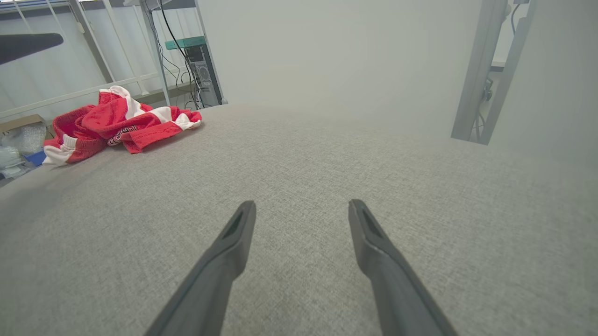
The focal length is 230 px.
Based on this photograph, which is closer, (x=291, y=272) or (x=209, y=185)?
(x=291, y=272)

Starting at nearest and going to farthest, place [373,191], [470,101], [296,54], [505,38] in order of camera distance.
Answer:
[373,191] → [505,38] → [470,101] → [296,54]

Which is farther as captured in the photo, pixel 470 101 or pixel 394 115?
pixel 394 115

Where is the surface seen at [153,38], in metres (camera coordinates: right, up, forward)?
(-0.989, 1.022, 1.541)

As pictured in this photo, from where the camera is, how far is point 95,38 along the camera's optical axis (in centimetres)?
189.1

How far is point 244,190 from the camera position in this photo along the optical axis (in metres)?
0.18

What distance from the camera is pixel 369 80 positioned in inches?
22.23

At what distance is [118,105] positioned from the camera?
0.36 meters

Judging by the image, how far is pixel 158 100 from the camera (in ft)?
7.56

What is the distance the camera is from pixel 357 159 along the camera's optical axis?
0.21 metres

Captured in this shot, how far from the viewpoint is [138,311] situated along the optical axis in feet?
0.37

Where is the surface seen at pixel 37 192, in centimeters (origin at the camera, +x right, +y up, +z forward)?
(-30.0, -0.6, 25.3)

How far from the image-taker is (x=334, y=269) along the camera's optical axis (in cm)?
11.5

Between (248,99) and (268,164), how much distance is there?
835mm

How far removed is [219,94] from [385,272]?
1877mm

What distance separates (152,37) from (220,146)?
1.84 meters

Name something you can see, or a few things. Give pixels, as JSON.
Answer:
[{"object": "garment", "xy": [116, 123]}]

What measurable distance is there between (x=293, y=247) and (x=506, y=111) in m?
0.52
